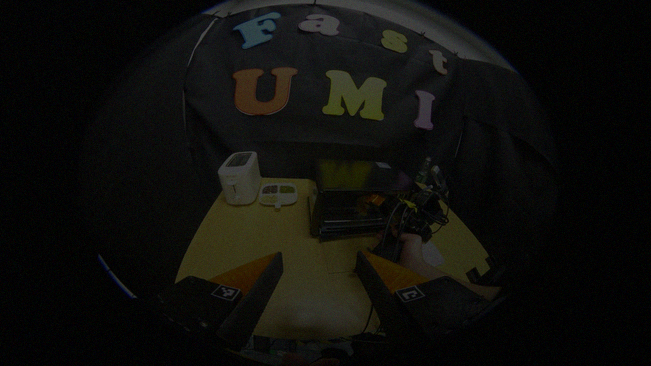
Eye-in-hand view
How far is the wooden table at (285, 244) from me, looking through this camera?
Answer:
43.8 cm
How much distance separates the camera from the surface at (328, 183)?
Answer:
41.0 cm
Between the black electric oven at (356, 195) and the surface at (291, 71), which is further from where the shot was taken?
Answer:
The surface at (291, 71)
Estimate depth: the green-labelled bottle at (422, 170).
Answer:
71.6 cm
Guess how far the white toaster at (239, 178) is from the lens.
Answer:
48.9 cm
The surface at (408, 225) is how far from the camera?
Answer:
27.3 cm
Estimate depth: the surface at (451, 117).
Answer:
77.8 cm
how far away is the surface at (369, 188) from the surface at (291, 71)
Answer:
68.7 cm
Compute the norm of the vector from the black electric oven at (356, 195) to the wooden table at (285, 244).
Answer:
25.7 cm
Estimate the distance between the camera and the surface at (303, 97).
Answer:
65.6 cm
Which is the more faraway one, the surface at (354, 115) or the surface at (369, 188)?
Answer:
The surface at (354, 115)
